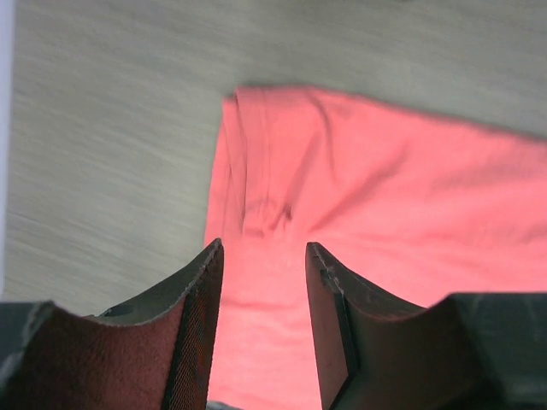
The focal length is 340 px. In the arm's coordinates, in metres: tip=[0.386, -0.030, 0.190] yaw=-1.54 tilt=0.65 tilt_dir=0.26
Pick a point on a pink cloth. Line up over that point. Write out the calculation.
Pink cloth: at (430, 204)
Spot straight below the gripper: (298, 183)
Offset right in the image ≈ 0.116 m
Offset up in the image ≈ -0.016 m
Image right, in the arm's axes = (cos(yaw), sin(yaw)) = (cos(-1.54), sin(-1.54)) = (0.031, -1.000)
Image up, in the arm's axes = (-sin(yaw), cos(yaw)) = (1.000, 0.031)
Move = offset right × image right + offset up × image up = 0.116 × (0.031, -1.000) + (-0.016) × (1.000, 0.031) = (-0.012, -0.116) m
Goal = tip + move = (0.386, -0.030) + (-0.012, -0.116) = (0.374, -0.146) m
Distance to move = √((-0.012)² + (-0.116)²) = 0.117 m
Lined up before moving (within 0.02 m)? 0.117 ≥ 0.02, so no
